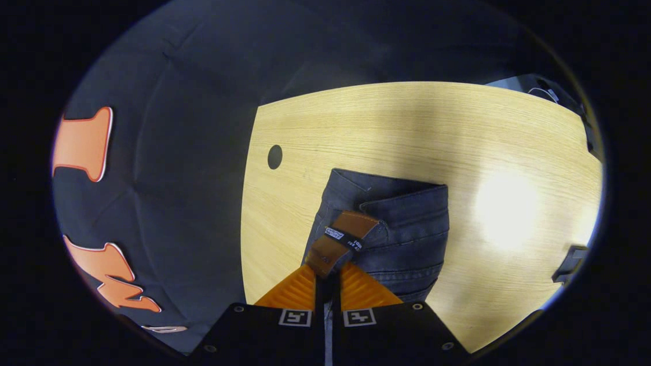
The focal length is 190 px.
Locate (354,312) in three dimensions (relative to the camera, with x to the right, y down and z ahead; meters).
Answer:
(0.013, 0.067, 0.065)

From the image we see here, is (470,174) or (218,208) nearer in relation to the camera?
(470,174)

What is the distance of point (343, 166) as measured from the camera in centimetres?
27.4

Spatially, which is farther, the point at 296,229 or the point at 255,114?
the point at 255,114

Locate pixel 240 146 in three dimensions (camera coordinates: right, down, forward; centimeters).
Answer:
(-22.2, -10.7, 44.0)

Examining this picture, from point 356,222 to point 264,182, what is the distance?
0.326 meters

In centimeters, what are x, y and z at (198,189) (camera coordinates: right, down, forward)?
(-30.2, 1.7, 37.0)

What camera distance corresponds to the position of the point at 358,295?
8.5cm

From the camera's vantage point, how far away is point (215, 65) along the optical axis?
0.965ft

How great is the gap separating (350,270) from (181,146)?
41.6 centimetres

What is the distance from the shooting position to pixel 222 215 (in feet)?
1.447

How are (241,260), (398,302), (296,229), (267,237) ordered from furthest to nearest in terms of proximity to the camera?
1. (241,260)
2. (267,237)
3. (296,229)
4. (398,302)

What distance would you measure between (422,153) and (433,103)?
7.6 cm

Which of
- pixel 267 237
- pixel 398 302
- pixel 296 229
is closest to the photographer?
pixel 398 302

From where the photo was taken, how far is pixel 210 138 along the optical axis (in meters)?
0.363

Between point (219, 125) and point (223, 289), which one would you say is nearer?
point (219, 125)

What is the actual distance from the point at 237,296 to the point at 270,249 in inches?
15.57

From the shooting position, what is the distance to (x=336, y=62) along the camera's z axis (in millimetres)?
493

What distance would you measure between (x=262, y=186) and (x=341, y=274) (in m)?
0.353

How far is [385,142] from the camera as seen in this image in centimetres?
23.0

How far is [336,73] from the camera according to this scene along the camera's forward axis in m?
0.532

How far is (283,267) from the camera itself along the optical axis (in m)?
0.362

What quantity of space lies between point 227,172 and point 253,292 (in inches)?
17.57
